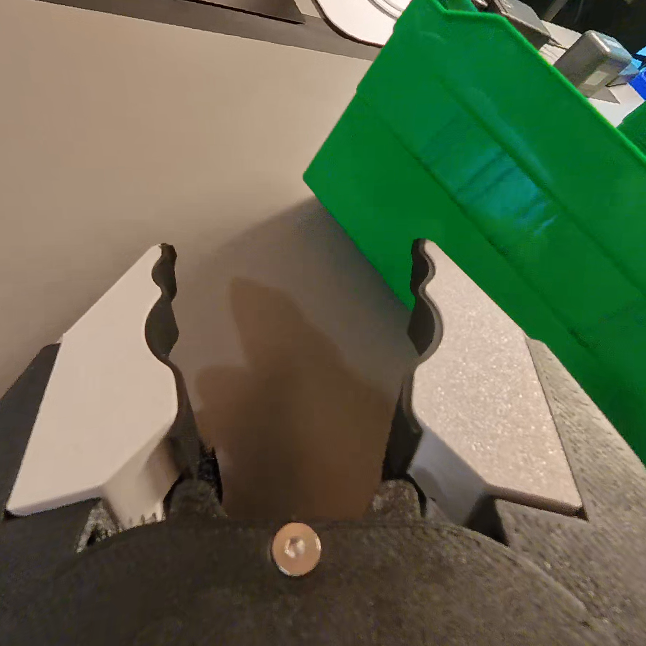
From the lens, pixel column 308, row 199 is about 22.6 cm away.
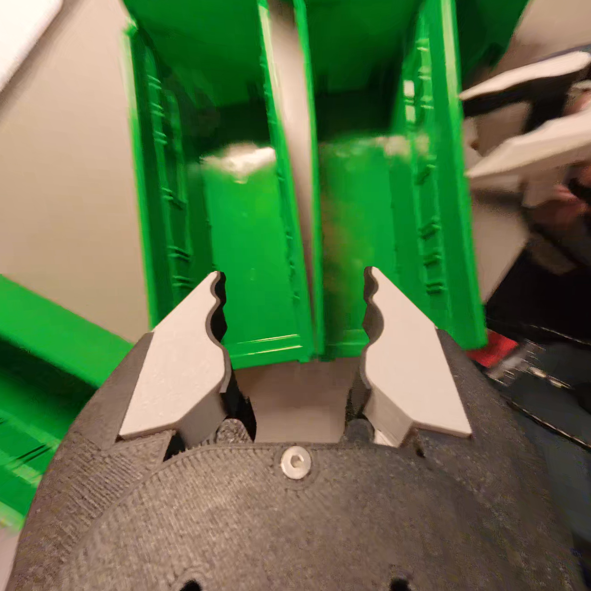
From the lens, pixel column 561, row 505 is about 22.7 cm away.
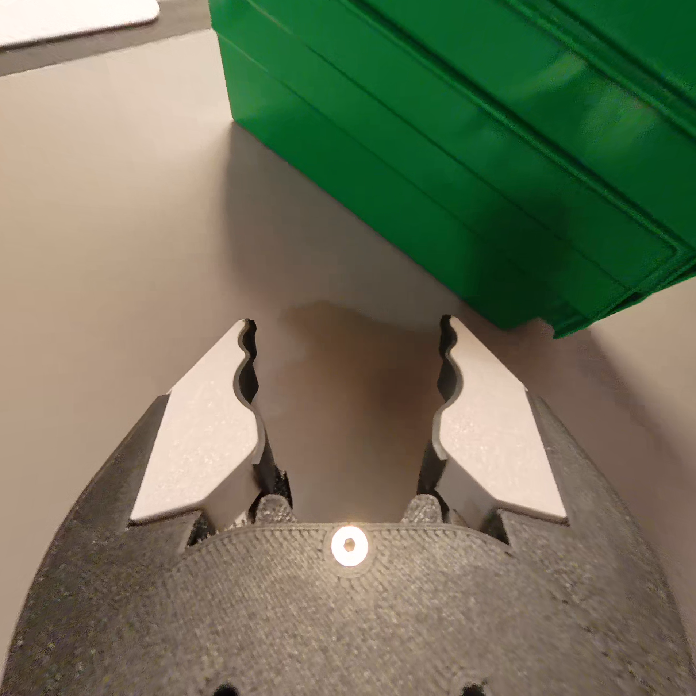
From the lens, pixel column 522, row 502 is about 6.0 cm away.
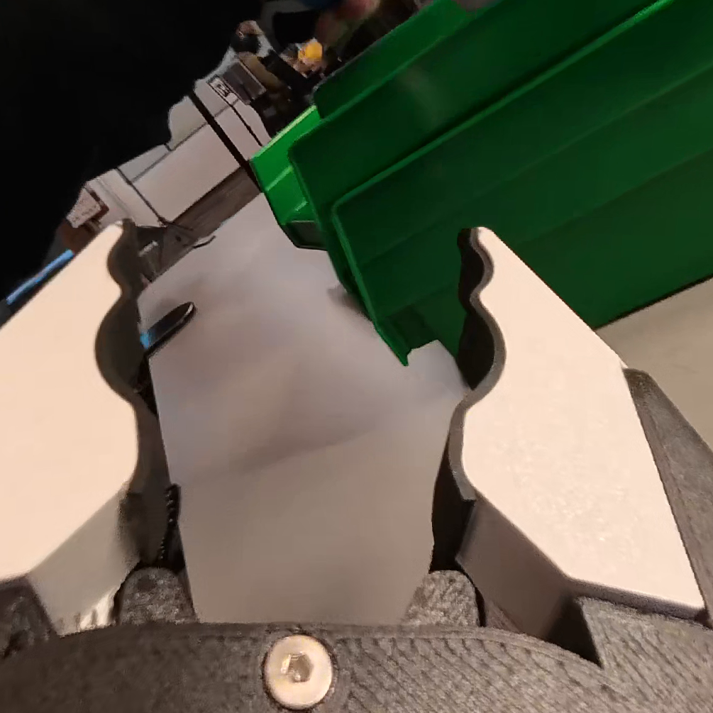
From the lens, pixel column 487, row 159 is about 18.8 cm away.
